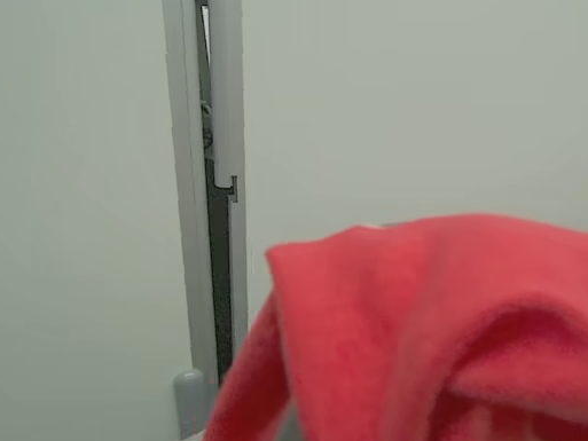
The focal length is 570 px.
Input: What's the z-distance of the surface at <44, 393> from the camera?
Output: 70.6 centimeters
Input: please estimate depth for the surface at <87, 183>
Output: 63.9 centimeters
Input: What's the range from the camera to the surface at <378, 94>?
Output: 68.6 centimeters
